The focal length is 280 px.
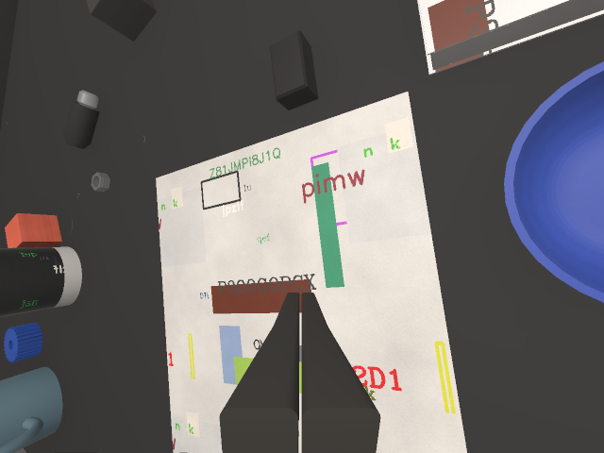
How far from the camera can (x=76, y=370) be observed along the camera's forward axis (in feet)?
0.948

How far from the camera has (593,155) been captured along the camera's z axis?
0.113 meters

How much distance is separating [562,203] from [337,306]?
4.55 inches

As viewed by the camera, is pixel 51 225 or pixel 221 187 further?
pixel 51 225

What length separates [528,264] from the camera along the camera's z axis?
125mm

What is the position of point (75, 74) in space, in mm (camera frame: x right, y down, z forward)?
(-258, -173, 315)

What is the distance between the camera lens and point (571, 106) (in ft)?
0.353

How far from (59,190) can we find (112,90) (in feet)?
0.448

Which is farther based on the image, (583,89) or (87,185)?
(87,185)

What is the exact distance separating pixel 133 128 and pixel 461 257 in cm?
28.9

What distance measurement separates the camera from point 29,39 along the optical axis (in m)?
0.373

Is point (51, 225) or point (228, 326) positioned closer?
point (228, 326)

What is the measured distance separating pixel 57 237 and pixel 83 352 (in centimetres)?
13.0

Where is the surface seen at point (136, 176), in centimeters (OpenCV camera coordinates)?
(-15.3, -4.6, 25.6)

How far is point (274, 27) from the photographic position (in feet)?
0.632

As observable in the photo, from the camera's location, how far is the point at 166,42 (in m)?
0.244

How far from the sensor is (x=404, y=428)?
145mm
